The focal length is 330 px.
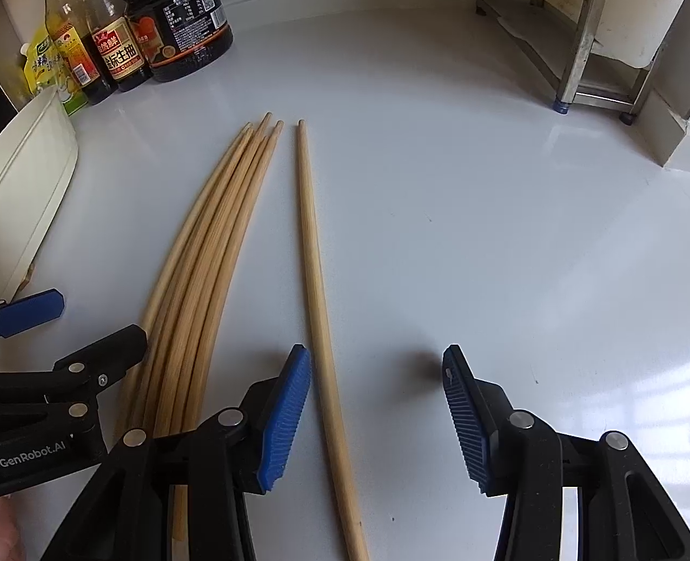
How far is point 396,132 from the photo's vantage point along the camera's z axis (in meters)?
0.180

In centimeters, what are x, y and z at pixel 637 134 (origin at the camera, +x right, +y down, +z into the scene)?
(22.3, -11.5, 16.3)

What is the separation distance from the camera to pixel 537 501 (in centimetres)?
4.6

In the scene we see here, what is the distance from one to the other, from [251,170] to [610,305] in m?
0.201

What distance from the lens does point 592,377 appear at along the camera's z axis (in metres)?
0.108

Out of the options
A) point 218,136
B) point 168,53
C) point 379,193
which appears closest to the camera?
point 379,193

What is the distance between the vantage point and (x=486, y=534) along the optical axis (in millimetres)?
90

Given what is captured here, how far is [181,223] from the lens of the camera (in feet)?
0.567

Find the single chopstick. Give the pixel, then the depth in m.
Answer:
[319, 316], 0.136 m

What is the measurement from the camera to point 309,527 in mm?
102

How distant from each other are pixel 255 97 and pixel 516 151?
0.189 meters

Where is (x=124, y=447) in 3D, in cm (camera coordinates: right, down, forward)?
(-5.8, 4.2, 6.4)

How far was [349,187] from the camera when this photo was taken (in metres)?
0.166

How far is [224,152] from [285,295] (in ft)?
0.377

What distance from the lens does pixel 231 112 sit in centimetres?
21.6

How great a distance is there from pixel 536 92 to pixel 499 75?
0.032m

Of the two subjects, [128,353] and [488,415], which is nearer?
[488,415]

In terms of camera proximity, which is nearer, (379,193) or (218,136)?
(379,193)
